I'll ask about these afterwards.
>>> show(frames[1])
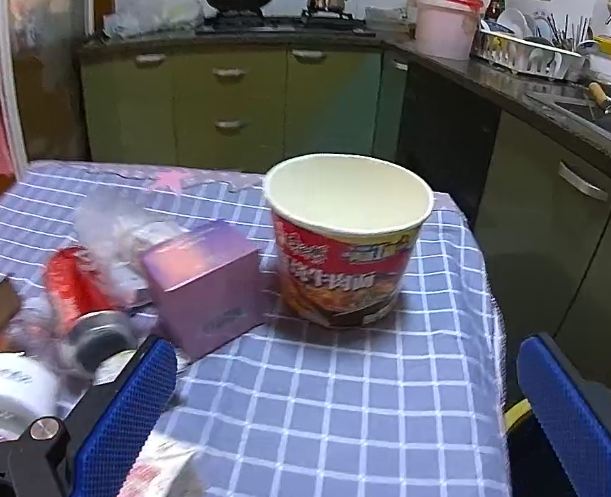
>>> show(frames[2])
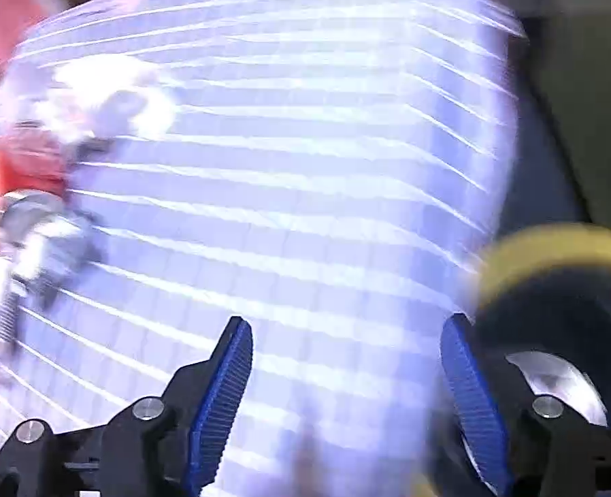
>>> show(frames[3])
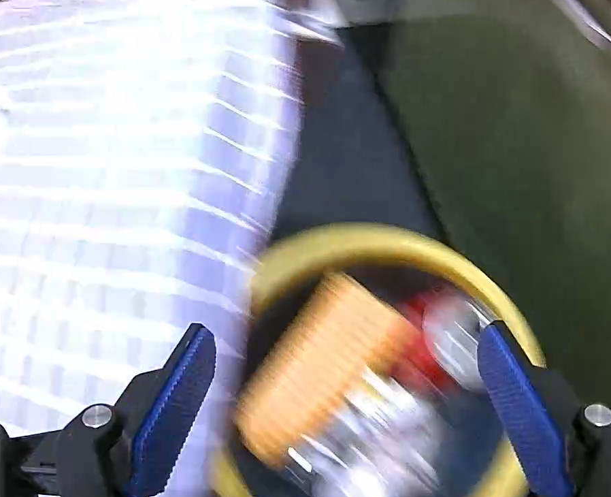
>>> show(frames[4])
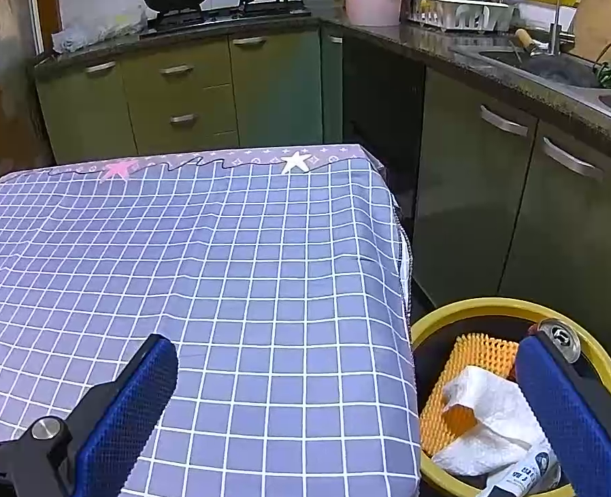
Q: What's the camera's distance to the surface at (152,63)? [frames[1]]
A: 146.0 centimetres.
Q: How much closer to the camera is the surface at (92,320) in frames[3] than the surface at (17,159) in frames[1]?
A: 81.1 centimetres.
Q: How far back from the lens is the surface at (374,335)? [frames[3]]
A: 26.9 centimetres.
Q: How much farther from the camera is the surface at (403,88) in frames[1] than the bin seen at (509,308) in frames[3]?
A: 110.2 centimetres.
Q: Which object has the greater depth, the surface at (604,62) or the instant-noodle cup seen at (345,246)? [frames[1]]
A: The surface at (604,62).
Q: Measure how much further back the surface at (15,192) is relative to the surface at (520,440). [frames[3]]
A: 18.6 centimetres.
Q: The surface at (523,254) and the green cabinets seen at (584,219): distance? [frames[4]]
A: 18.7 centimetres.
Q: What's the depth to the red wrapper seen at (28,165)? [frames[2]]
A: 26.6 centimetres.
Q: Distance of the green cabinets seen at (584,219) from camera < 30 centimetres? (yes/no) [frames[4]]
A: No.
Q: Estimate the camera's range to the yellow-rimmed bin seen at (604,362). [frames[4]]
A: 31.4 centimetres.
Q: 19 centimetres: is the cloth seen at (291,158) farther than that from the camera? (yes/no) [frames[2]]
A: Yes.
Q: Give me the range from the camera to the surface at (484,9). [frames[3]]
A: 51.0 centimetres.
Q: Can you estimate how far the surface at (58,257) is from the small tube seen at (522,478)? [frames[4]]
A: 49.8 centimetres.
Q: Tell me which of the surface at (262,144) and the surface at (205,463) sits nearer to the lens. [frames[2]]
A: The surface at (205,463).
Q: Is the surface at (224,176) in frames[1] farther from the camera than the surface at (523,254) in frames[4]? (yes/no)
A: No.
